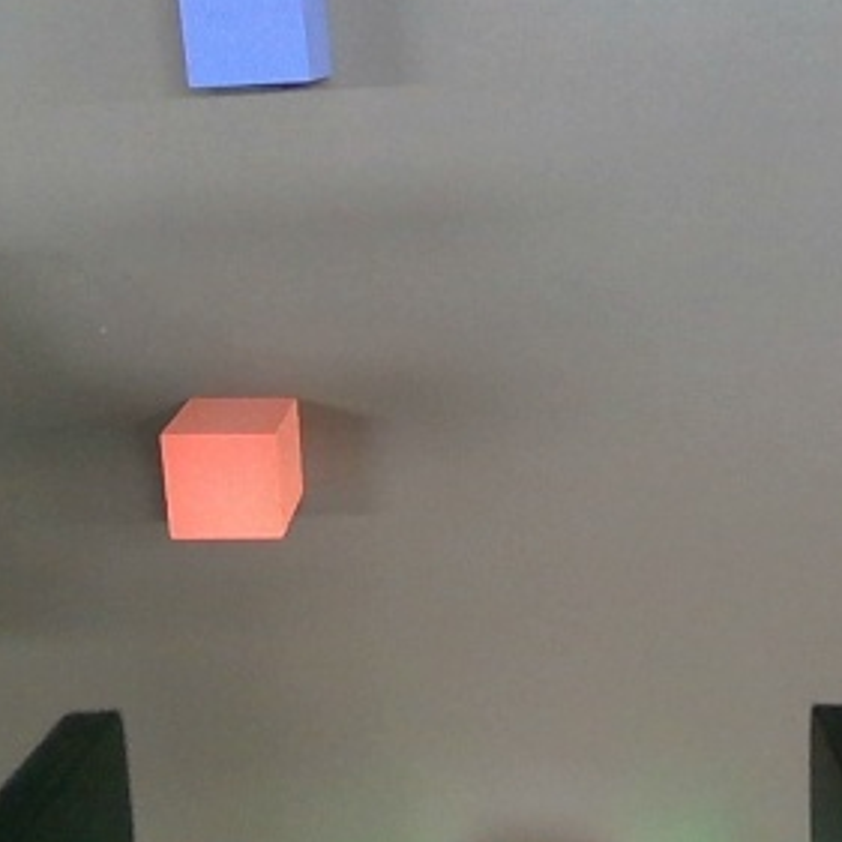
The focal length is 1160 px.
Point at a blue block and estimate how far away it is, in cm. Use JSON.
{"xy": [256, 7], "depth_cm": 55.5}
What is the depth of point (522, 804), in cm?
73.5
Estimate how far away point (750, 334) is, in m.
0.657
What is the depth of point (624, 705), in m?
0.717
